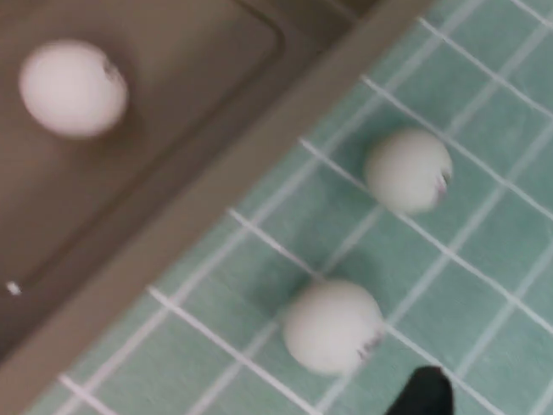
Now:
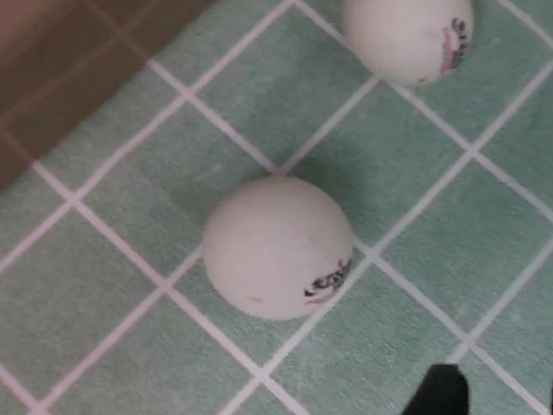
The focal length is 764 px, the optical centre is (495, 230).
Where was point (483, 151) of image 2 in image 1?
[457, 253]
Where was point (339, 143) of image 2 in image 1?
[359, 252]
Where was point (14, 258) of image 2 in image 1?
[133, 345]
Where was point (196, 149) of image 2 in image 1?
[257, 261]
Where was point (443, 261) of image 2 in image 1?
[434, 329]
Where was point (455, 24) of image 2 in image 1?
[444, 174]
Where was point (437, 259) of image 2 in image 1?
[430, 327]
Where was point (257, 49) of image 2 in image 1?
[293, 189]
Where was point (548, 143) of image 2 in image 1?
[498, 245]
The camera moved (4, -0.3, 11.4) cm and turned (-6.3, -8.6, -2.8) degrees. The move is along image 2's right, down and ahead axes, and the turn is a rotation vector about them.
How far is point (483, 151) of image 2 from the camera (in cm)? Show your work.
Match in image 1: (457, 253)
Lens distortion: small
Corrected for the turn = (457, 253) rotated by (6.3, 8.6, 2.8) degrees = (573, 170)
Parallax in x = 573 - 483 = 90 px
Pixels from centre = 573 - 495 = 78 px
Depth = (focal length * move right - pixels from centre * move ahead) / parallax = (764 * 4 - 78 * 11.4) / 90 = (3056 - 889.2) / 90 = 2166.8 / 90 = 24.1 cm
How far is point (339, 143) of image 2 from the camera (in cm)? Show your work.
Match in image 1: (359, 252)
Lens distortion: small
Corrected for the turn = (359, 252) rotated by (6.3, 8.6, 2.8) degrees = (476, 164)
Parallax in x = 476 - 339 = 137 px
Pixels from centre = 476 - 495 = -19 px
Depth = (focal length * move right - pixels from centre * move ahead) / parallax = (764 * 4 - (-19) * 11.4) / 137 = (3056 - (-216.6)) / 137 = 3272.6 / 137 = 23.9 cm
